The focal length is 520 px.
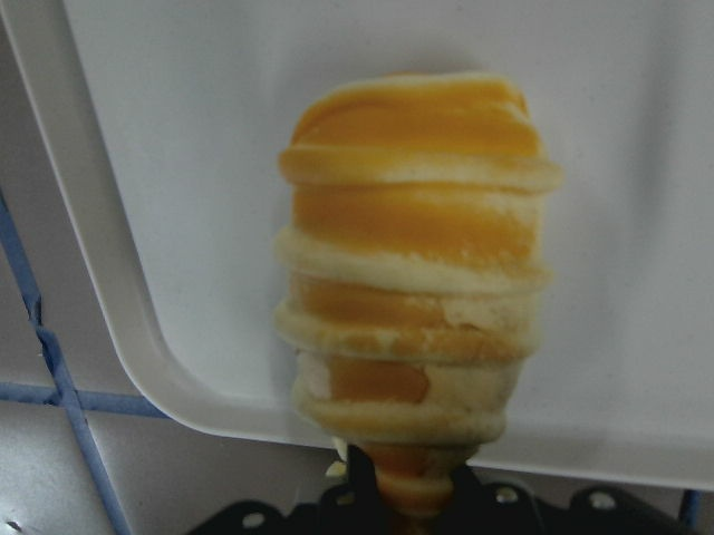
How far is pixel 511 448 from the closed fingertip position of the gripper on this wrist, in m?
0.038

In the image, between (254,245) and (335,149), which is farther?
(254,245)

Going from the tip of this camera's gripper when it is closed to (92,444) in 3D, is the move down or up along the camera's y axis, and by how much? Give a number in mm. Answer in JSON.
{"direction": "down", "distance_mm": 22}

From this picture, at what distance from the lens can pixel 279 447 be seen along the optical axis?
204 millimetres

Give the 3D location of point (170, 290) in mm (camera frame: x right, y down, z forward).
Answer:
(-67, 7, 183)

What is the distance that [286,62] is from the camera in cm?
14.0

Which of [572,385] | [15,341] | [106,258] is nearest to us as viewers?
[572,385]

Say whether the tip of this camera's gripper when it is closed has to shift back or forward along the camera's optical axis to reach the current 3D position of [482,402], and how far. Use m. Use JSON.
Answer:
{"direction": "back", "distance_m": 0.046}

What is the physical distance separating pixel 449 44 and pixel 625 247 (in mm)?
70

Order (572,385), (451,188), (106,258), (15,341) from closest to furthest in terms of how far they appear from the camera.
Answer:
(451,188), (572,385), (106,258), (15,341)

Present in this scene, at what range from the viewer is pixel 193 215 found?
0.168m

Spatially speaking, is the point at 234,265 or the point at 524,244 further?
the point at 234,265

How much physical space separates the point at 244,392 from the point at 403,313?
107 mm

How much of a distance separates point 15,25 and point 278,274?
0.347 feet

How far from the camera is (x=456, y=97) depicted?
110 millimetres

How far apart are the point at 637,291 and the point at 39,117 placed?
0.183 metres

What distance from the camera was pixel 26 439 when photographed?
24.8cm

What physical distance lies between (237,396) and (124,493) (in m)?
0.101

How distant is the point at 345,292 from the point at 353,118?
37mm

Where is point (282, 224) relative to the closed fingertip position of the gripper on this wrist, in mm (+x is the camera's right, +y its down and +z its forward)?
(-36, -72, 0)

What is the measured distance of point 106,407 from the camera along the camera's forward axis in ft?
0.729

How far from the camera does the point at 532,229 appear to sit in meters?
0.115

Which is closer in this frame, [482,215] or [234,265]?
[482,215]

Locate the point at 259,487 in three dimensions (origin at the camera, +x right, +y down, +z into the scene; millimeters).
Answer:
(-41, 92, 217)

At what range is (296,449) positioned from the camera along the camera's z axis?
0.202 m

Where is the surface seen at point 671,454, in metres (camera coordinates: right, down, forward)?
(0.092, 0.055, 0.152)

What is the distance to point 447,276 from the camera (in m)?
0.106
